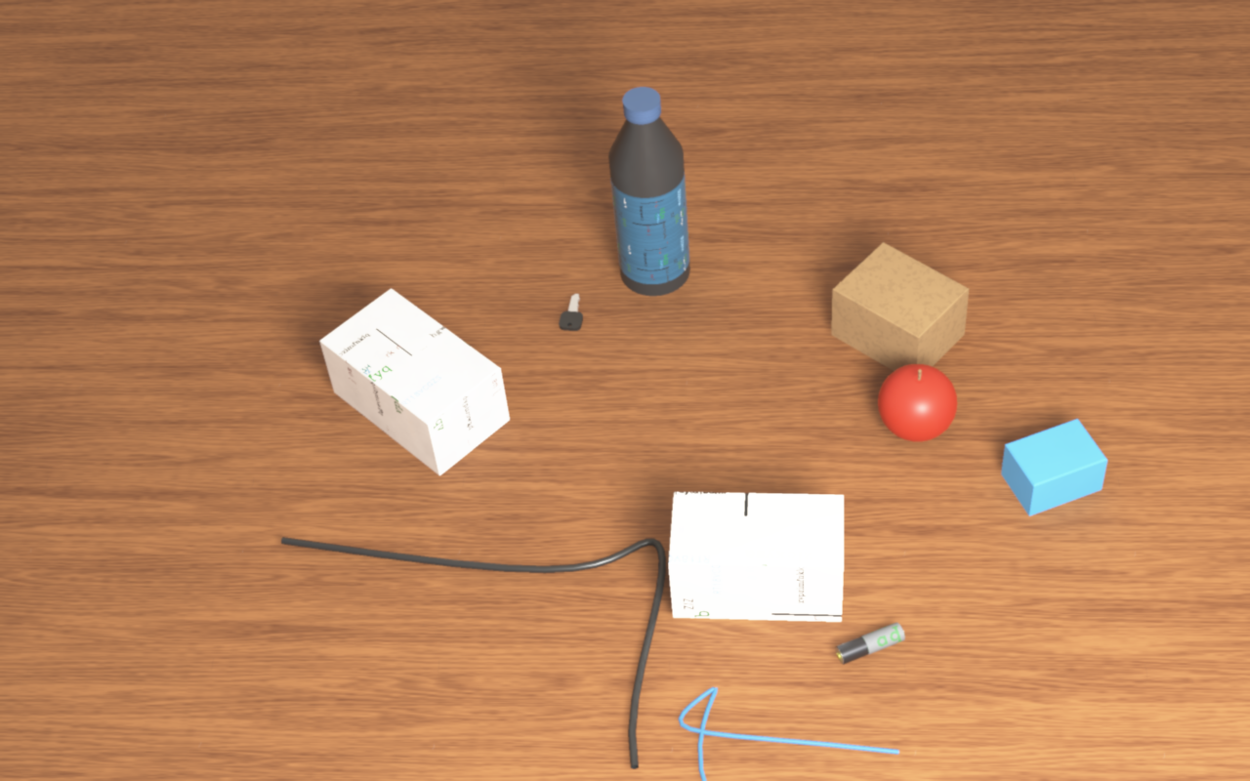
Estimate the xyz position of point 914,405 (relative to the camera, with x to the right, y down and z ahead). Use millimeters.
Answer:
(225, 12, 1482)

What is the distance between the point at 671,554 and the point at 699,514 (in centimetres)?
4.1

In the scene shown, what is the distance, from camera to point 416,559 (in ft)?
4.837

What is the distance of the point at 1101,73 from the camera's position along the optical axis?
1791 millimetres

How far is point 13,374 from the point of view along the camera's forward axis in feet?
5.368

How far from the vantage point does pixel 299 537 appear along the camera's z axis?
4.929 ft

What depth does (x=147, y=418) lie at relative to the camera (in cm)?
159.3

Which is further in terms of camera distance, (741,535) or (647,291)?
(647,291)

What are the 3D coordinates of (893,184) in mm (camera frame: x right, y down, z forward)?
(240, -185, 1714)

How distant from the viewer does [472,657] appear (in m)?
1.419

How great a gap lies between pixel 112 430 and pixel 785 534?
583 mm

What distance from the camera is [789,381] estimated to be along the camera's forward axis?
1.572 m

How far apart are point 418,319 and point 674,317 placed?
222 millimetres

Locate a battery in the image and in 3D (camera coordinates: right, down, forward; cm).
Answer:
(870, 643), at (17.8, 18.4, 138.8)

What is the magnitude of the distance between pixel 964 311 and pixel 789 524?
287 millimetres

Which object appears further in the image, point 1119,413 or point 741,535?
point 1119,413

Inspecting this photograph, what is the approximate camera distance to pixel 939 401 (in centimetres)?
148.4

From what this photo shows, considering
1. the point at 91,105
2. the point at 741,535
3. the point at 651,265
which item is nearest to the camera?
the point at 741,535
